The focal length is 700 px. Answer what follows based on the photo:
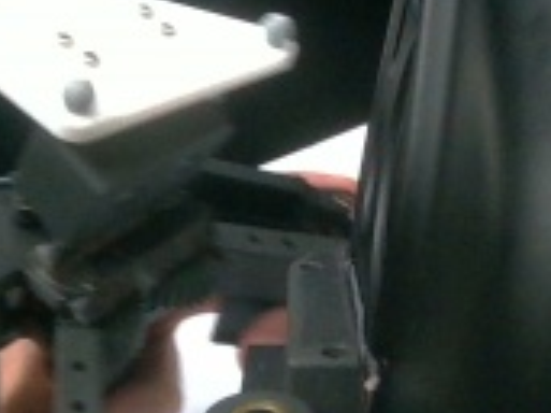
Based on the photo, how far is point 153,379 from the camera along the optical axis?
219 millimetres

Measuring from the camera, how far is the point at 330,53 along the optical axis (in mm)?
1101

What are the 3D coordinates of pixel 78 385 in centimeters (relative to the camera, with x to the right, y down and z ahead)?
(-4.7, 4.3, 16.5)

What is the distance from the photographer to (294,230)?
0.709 ft

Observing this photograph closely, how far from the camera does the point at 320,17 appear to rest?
107.0cm

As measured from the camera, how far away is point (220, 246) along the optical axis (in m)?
0.196

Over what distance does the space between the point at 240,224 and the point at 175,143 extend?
0.044m

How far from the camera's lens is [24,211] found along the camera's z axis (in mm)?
175

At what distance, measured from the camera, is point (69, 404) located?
163mm

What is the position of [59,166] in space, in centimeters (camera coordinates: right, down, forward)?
(-4.9, -0.9, 16.3)

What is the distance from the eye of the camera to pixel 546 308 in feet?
0.132

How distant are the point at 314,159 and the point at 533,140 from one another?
1.579 feet

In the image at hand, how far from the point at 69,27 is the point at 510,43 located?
0.126 metres

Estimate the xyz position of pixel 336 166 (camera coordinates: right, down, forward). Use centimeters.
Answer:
(4.4, -2.8, 50.6)

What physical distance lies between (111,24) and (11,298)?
0.243 ft

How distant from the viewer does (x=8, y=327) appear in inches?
7.04
